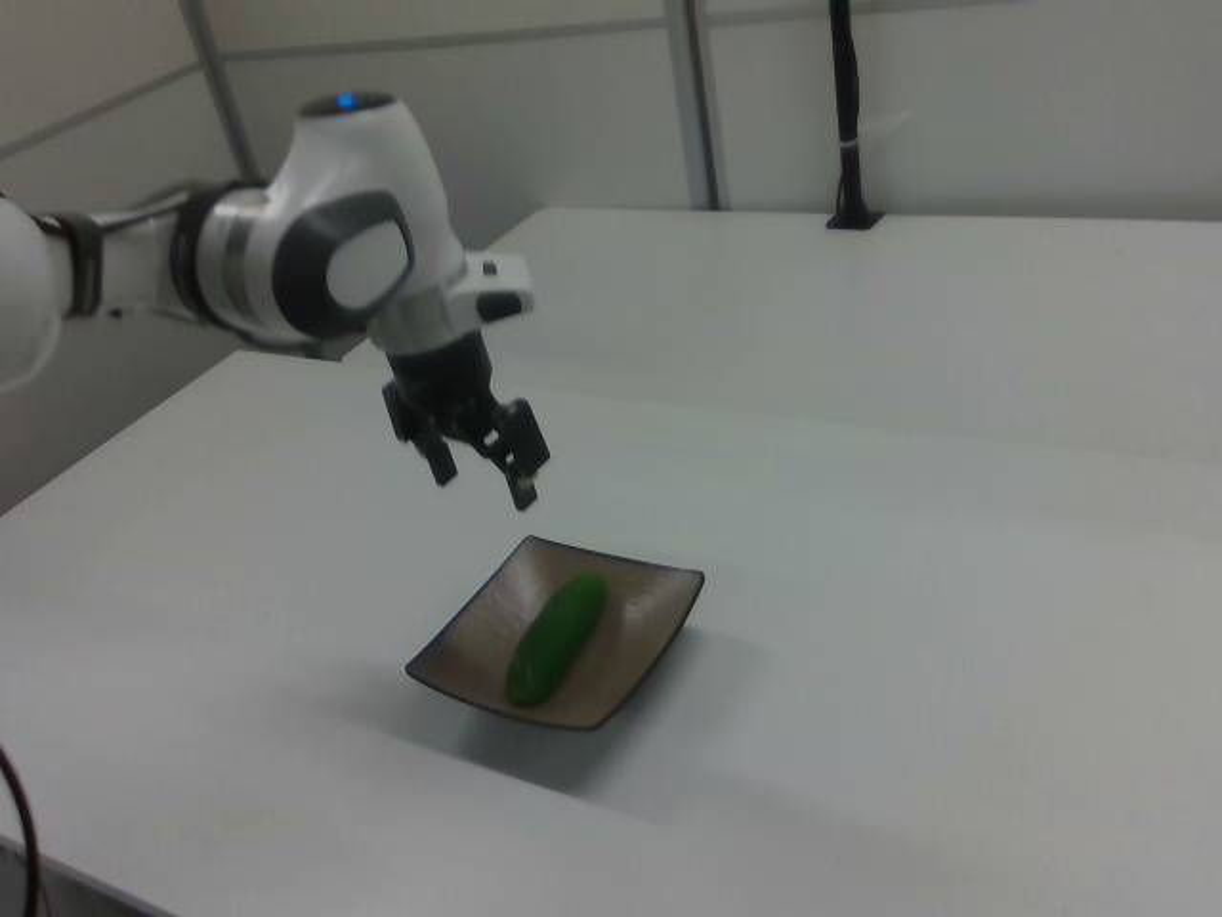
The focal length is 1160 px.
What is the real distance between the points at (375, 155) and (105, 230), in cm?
17.4
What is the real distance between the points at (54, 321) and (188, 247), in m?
0.186
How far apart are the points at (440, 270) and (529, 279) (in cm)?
7.0
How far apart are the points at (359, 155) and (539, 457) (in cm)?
27.6
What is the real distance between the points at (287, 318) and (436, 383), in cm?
16.2
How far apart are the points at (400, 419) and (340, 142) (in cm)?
27.9
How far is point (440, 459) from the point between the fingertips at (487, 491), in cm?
5.1
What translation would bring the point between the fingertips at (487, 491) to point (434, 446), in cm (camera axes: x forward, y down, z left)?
0.1, -3.9, 4.5
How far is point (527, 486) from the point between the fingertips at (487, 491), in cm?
6.1
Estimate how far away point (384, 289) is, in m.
0.761
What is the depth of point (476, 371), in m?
0.883
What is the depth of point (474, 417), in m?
0.902
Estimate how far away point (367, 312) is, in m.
0.760
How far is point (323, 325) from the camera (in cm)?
74.1
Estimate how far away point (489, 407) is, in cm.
90.1
